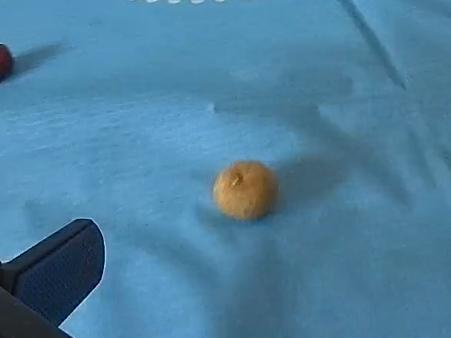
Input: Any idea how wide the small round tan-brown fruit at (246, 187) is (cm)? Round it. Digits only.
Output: 3
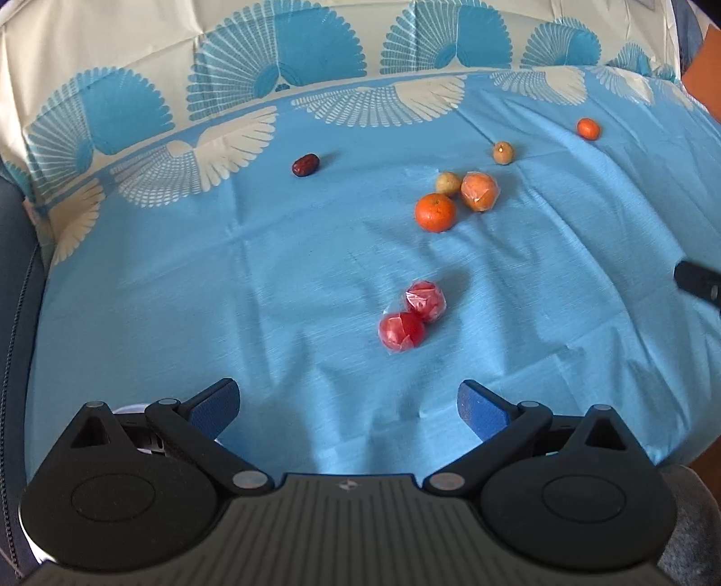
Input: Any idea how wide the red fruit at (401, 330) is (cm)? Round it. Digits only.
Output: 3
